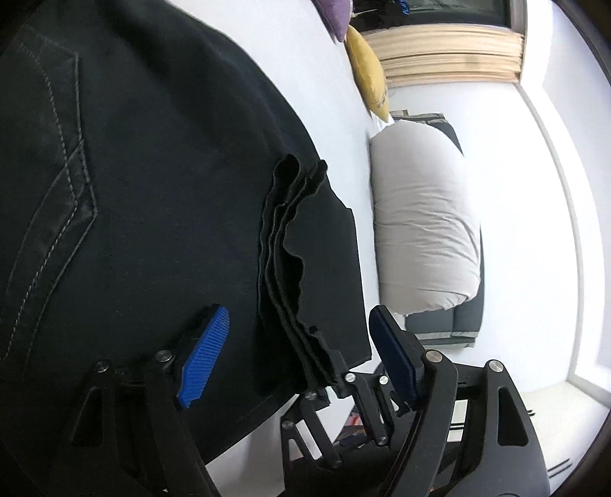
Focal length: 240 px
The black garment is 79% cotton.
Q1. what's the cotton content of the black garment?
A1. The black garment is 79% cotton.

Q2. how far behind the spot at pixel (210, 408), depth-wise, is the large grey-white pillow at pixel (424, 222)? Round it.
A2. 53 centimetres

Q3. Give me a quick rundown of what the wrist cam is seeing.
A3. The gripper is over a piece of black clothing with visible stitching, and part of the fabric is bunched up in a raised fold near the jaws. Behind it are a white surface, some cushions and a pale wall. The view is strongly curved, like a fisheye lens.

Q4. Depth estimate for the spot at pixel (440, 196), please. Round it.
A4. 62 centimetres

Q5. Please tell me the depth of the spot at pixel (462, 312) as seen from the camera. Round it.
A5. 122 centimetres

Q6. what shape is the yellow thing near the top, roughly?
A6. Elongated and rounded, like a cushion

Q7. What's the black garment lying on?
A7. It's lying on a flat white surface.

